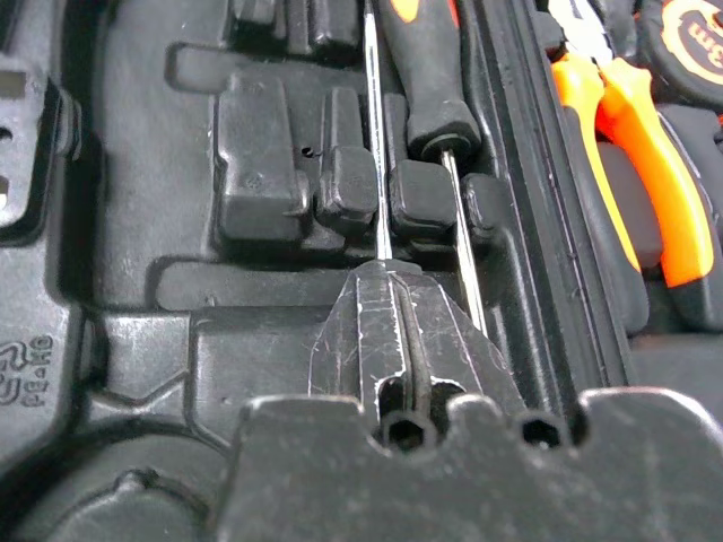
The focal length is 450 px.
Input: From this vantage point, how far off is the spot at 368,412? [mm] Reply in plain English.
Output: Roughly 63 millimetres.
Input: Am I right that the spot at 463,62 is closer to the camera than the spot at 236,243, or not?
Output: No.
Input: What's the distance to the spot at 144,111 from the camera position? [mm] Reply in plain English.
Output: I'd estimate 131 millimetres.
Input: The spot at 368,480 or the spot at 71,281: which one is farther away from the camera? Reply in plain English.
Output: The spot at 71,281 is deeper.
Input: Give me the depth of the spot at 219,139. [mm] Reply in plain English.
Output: The camera is 115 millimetres from the spot at 219,139.
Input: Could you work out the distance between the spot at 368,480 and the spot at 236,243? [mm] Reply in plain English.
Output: 79 millimetres or so.
